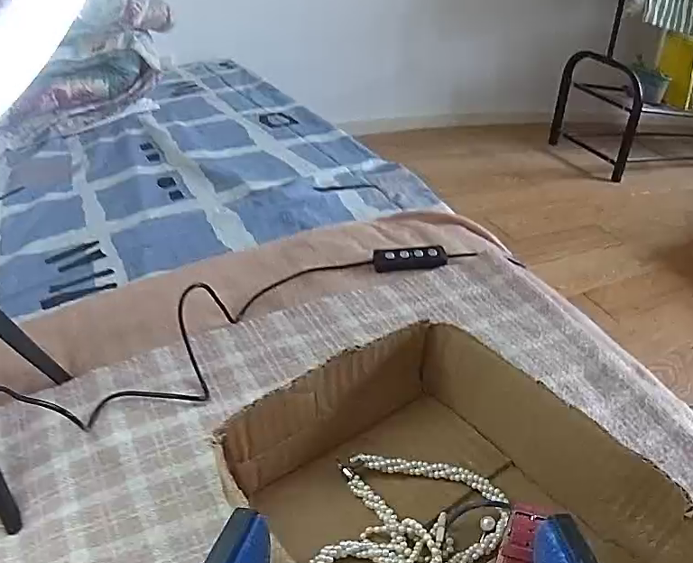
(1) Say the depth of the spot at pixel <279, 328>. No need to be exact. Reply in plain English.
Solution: Maybe 0.43 m.
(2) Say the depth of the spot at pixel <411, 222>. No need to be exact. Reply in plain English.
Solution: That's 0.60 m.
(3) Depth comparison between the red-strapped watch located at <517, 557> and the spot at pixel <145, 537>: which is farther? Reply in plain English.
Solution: The spot at pixel <145, 537>.
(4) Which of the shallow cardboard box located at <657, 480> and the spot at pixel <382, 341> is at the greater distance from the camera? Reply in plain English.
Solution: The spot at pixel <382, 341> sits farther back.
